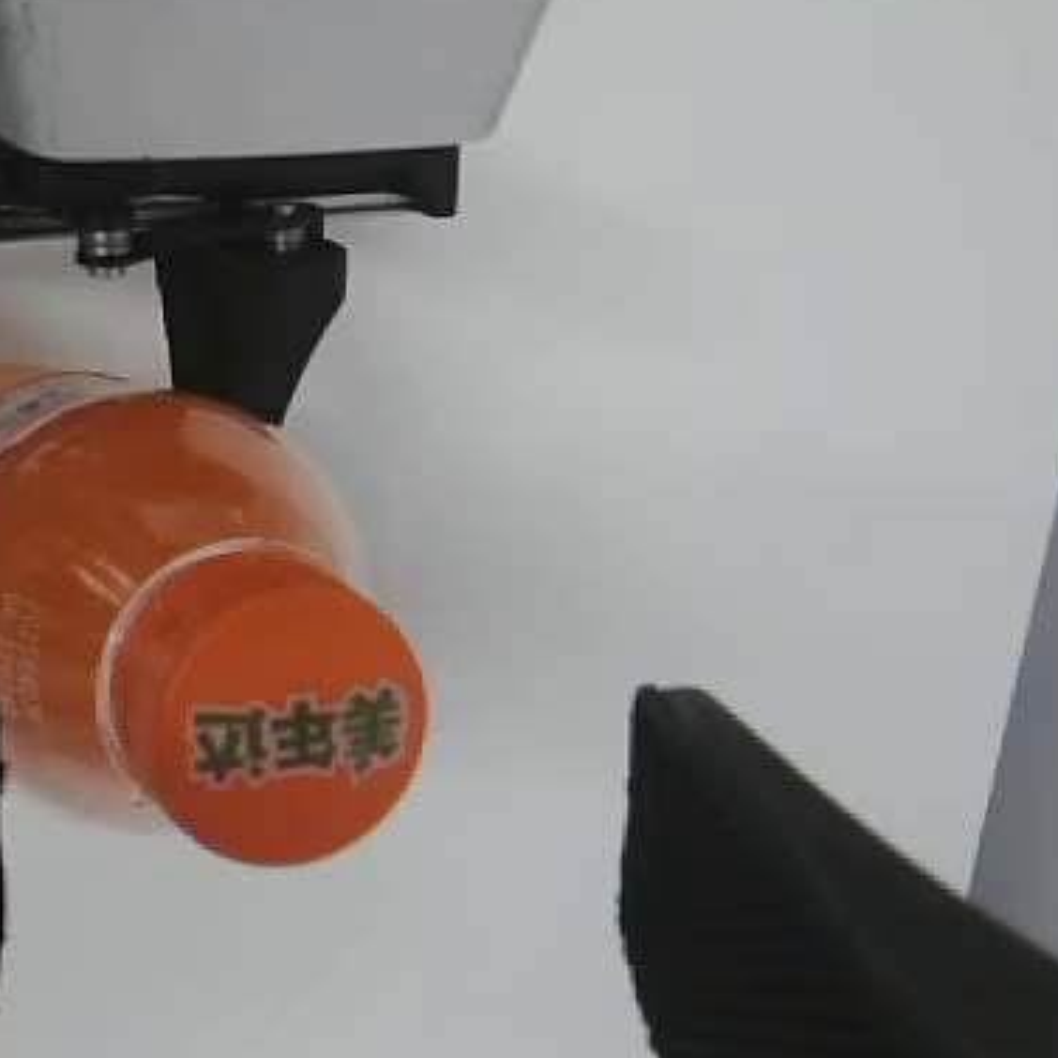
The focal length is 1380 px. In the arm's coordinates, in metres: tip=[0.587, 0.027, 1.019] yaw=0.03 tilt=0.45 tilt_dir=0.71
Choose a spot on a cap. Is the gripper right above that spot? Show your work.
Cap: pixel (271, 713)
Going straight down, the gripper lands at: (272, 755)
Offset right in the image ≈ 0.000 m
Offset up in the image ≈ 0.004 m
Image right, in the arm's axes = (cos(yaw), sin(yaw)) = (cos(0.03), sin(0.03)) = (1.000, 0.030)
Image up, in the arm's axes = (-sin(yaw), cos(yaw)) = (-0.030, 1.000)
Move = offset right × image right + offset up × image up = 0.000 × (1.000, 0.030) + 0.004 × (-0.030, 1.000) = (0.000, 0.004) m
Target = tip + move = (0.587, 0.027) + (0.000, 0.004) = (0.587, 0.031) m
Length of the move = √(0.000² + 0.004²) = 0.004 m
Lined up (within 0.02 m)? 0.004 < 0.02, so yes
